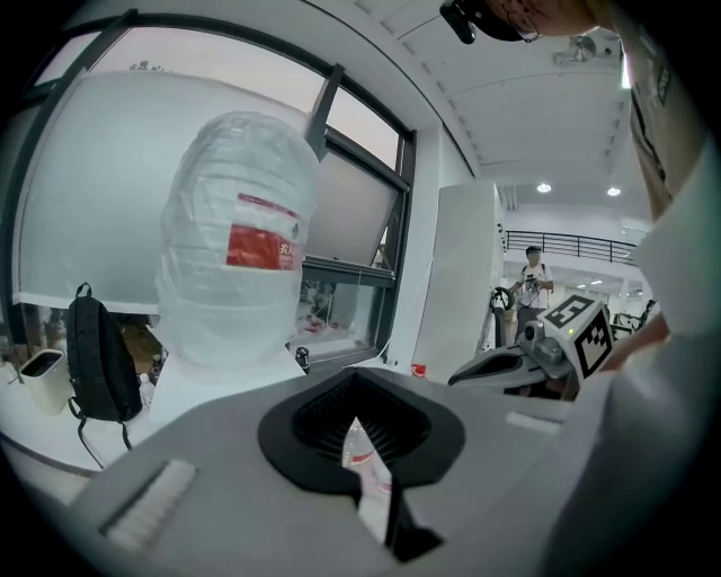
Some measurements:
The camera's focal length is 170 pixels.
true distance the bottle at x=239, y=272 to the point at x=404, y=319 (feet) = 4.2
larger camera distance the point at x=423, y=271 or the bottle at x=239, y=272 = point at x=423, y=271
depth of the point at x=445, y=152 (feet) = 4.0
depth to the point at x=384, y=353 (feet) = 4.6
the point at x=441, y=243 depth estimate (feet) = 3.8
